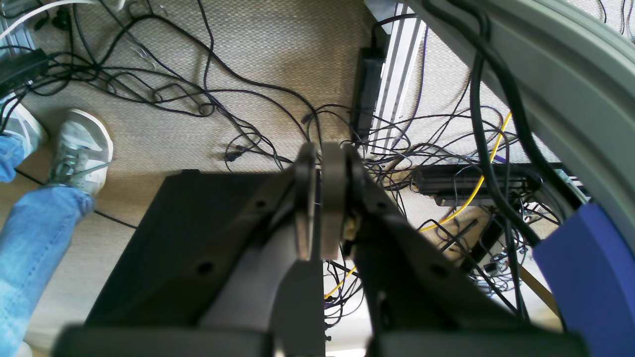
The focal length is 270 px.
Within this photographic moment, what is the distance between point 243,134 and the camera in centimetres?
72.4

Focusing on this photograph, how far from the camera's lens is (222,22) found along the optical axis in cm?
54.2

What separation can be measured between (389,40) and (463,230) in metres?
0.794

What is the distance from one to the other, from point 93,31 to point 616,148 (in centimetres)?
81.6

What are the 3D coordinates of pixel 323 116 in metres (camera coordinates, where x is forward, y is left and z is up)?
(0.681, -0.001, 0.163)

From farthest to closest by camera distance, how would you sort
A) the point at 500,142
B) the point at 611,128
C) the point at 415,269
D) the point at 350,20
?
1. the point at 500,142
2. the point at 350,20
3. the point at 611,128
4. the point at 415,269

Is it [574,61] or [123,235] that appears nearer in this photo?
[574,61]

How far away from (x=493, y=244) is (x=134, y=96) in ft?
4.069

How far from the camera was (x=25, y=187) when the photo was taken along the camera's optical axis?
0.868 m

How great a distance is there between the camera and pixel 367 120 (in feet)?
2.113

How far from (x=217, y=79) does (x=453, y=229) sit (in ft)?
3.090

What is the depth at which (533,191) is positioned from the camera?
0.839m

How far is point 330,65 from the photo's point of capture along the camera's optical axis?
0.597 metres

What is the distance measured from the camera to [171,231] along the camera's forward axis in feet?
1.956

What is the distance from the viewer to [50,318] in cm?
150.3

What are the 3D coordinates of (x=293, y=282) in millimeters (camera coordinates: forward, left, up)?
(556, 60, -209)

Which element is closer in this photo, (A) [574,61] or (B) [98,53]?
(A) [574,61]

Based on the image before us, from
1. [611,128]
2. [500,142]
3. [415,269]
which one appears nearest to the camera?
[415,269]

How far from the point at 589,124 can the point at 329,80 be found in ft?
1.737

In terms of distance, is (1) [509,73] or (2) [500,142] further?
(2) [500,142]

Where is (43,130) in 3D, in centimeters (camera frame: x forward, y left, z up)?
(72.7, 76.9, 14.1)

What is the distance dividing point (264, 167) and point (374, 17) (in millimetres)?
481

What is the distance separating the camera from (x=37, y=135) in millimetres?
717
